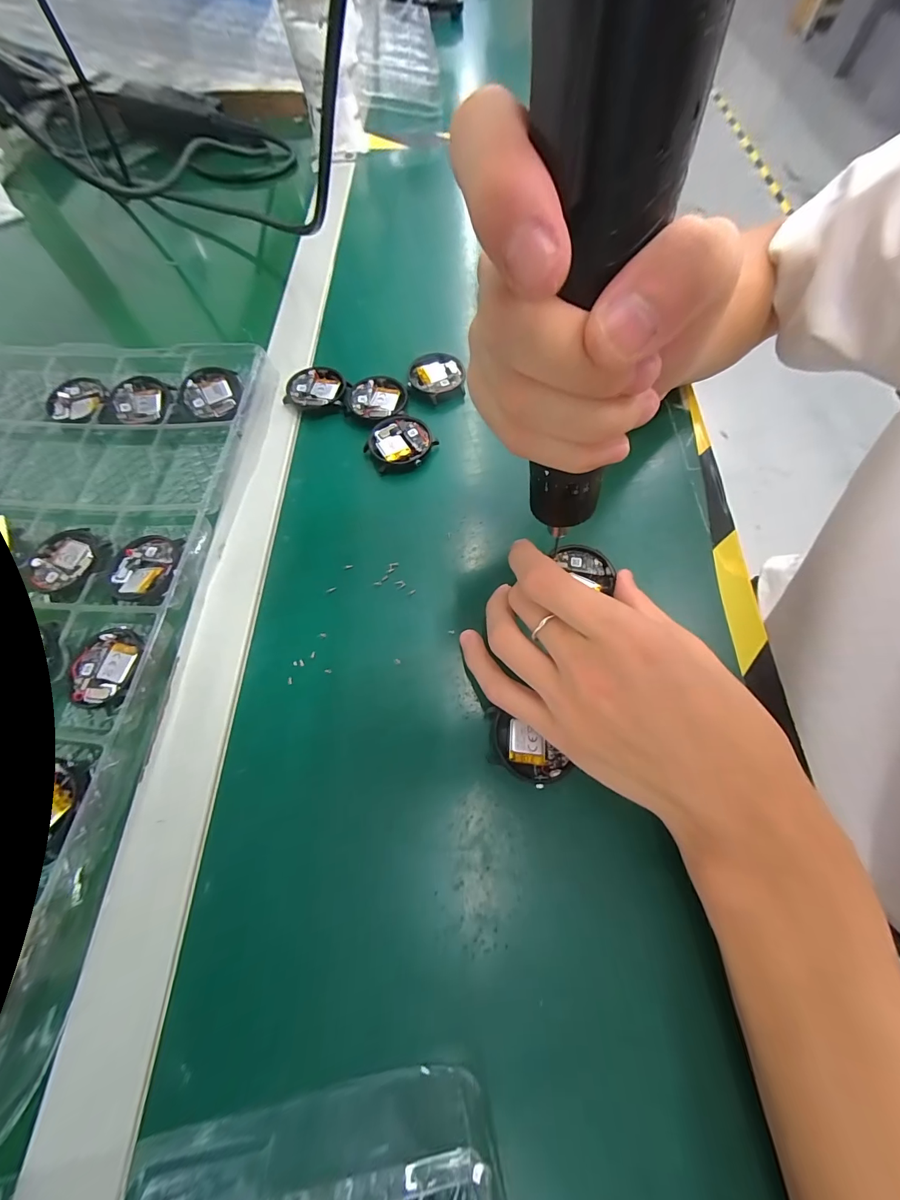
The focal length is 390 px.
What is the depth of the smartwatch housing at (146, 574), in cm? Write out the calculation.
Edge pixels: (113, 566), (177, 566)
Actual size: about 4.0 cm
Apparent size = 177 - 113 = 64 px
Depth = focal length * actual size / apparent size = 390 * 4.0 / 64 = 24.4 cm
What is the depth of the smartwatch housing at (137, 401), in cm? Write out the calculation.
Edge pixels: (109, 401), (172, 401)
Actual size: about 4.8 cm
Apparent size = 172 - 109 = 63 px
Depth = focal length * actual size / apparent size = 390 * 4.8 / 63 = 29.7 cm
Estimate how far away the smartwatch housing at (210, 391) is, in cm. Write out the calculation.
Edge pixels: (178, 393), (242, 393)
Actual size: about 4.8 cm
Apparent size = 242 - 178 = 64 px
Depth = focal length * actual size / apparent size = 390 * 4.8 / 64 = 29.2 cm
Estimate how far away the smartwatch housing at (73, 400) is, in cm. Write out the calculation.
Edge pixels: (46, 400), (105, 400)
Actual size: about 4.7 cm
Apparent size = 105 - 46 = 59 px
Depth = focal length * actual size / apparent size = 390 * 4.7 / 59 = 31.1 cm
